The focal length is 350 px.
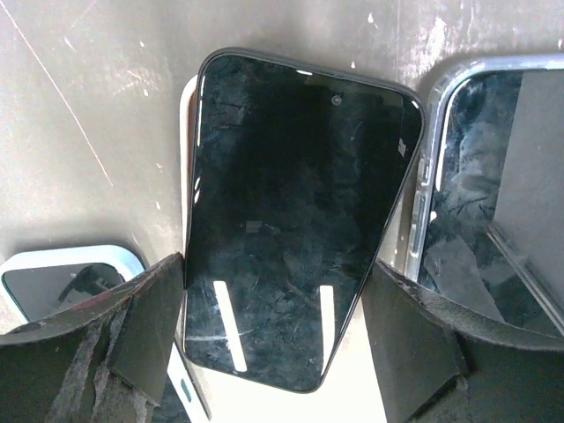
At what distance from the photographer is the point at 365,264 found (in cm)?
13.3

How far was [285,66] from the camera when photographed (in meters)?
0.106

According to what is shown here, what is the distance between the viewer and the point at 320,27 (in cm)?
11.2

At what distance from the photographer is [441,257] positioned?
13.4 centimetres

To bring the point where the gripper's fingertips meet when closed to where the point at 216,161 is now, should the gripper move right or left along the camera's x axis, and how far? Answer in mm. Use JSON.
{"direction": "left", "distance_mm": 20}

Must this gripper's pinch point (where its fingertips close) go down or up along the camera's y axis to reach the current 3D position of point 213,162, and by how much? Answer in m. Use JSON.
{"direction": "up", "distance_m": 0.039}

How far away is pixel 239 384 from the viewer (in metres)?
0.205

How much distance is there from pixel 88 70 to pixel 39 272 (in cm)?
10.1

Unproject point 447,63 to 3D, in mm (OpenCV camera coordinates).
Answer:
(54, -50, 112)

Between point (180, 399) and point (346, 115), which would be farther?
point (180, 399)

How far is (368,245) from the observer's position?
129mm

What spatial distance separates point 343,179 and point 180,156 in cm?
6.6

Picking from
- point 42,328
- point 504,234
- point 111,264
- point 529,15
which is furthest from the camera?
point 111,264

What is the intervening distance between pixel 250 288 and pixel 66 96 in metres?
0.105

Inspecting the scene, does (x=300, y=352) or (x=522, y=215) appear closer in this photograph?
(x=522, y=215)

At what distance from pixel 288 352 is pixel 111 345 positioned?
95 millimetres

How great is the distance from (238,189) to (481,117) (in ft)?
0.276

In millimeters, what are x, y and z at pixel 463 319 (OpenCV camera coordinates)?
(43, 25, 81)

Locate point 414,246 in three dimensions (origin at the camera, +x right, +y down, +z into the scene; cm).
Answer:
(5.2, 1.2, 13.5)

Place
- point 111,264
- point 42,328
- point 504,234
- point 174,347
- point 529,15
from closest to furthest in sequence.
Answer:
1. point 42,328
2. point 529,15
3. point 504,234
4. point 111,264
5. point 174,347

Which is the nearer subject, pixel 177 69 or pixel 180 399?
pixel 177 69

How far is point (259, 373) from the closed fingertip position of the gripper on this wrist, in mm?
60

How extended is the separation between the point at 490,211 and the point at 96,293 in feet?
0.577

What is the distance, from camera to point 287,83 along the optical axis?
4.25 inches

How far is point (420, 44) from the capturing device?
0.363 feet

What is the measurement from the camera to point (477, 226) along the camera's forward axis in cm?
12.7

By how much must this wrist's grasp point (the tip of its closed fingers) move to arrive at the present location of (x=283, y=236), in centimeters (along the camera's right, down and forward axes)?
(0.4, -1.2, -1.7)
